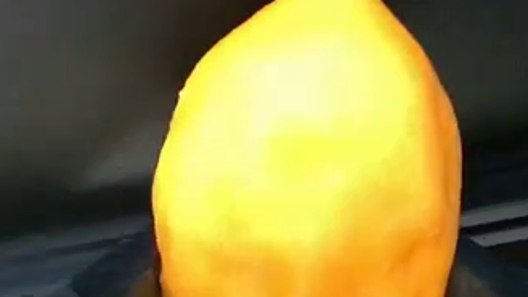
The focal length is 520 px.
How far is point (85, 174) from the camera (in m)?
0.129
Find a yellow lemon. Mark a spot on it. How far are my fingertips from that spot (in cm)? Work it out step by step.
Where the fingertips would meet: pixel (279, 239), depth: about 11.0 cm
Yellow lemon: pixel (307, 191), depth: about 7.4 cm
Forward = object depth - fingertip depth = 7.4 - 11.0 = -3.6 cm
Right of the fingertips: about 0.1 cm
Down from the fingertips: about -1.3 cm
Straight-line distance = sqrt(forward^2 + right^2 + down^2) = sqrt((-3.6)^2 + 0.1^2 + (-1.3)^2) = 3.8 cm
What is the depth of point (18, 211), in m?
0.135
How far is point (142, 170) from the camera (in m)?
0.130
